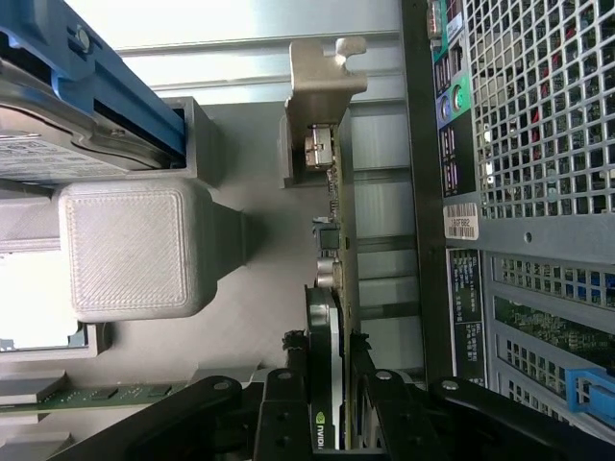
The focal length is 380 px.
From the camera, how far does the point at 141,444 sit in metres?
0.08

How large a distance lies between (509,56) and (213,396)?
0.15 meters

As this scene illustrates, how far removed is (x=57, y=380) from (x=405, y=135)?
0.24 meters

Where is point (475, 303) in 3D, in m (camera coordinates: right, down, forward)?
(0.092, 0.037, 0.205)

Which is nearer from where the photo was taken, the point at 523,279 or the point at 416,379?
the point at 523,279

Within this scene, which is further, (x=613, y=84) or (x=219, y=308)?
(x=219, y=308)

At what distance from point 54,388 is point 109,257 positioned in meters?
0.18

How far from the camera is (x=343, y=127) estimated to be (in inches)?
8.41

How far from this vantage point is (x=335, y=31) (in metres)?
0.22

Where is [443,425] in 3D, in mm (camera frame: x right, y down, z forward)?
(35, 49, 96)

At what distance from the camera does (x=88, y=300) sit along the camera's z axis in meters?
0.07

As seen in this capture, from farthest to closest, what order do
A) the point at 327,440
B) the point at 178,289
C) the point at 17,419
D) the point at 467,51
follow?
the point at 17,419 → the point at 467,51 → the point at 327,440 → the point at 178,289

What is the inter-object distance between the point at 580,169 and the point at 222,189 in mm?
166

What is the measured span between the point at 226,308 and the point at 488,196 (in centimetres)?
14.6

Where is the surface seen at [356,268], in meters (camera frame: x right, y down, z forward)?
(0.029, 0.019, 0.219)

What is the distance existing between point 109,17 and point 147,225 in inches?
8.12

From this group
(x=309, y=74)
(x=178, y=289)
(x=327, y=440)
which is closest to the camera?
(x=178, y=289)

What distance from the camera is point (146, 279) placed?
7.4cm

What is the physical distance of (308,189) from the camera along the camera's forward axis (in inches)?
8.43

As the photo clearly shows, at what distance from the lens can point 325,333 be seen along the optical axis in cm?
13.8

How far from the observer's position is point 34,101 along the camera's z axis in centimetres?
8.7

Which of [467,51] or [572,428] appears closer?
[572,428]

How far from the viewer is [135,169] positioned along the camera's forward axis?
0.563 ft
